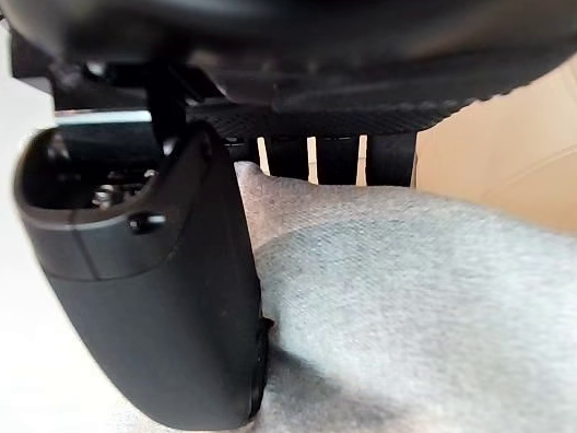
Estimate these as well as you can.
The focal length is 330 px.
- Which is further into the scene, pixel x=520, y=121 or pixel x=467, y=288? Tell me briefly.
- Pixel x=520, y=121, by depth.
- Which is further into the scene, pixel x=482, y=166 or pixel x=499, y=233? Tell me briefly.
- Pixel x=482, y=166, by depth.
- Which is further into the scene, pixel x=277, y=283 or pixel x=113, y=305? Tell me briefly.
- Pixel x=277, y=283, by depth.
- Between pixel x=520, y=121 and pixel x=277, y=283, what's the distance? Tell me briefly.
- About 0.380 m.
